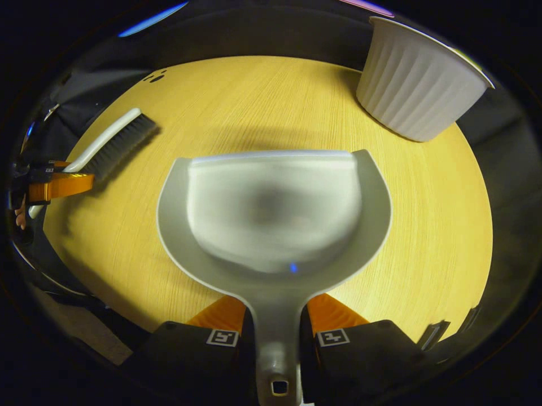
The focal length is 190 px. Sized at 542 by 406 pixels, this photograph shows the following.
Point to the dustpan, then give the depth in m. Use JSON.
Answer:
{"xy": [275, 208], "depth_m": 0.172}

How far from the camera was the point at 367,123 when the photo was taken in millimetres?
262

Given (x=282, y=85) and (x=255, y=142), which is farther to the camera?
(x=282, y=85)

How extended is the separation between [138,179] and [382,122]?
42.8 centimetres

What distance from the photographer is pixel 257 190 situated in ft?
0.579

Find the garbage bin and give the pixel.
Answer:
[419, 85]

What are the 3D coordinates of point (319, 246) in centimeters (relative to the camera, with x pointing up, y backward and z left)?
(-4.5, -15.7, -4.5)

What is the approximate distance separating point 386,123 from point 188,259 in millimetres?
355

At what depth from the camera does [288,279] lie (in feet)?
0.462

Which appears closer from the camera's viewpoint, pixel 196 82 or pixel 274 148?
pixel 274 148

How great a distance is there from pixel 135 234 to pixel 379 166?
37.9cm

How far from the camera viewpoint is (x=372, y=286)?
17.5cm

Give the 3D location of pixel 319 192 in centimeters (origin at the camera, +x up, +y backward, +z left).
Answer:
(1.2, -17.1, -4.7)

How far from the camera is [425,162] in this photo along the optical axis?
0.772ft

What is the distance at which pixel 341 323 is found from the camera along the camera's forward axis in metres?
0.074

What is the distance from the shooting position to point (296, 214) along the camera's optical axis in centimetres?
16.9

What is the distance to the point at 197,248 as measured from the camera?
15.5 centimetres

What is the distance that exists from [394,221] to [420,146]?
20.3 centimetres

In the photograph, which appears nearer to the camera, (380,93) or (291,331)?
(291,331)
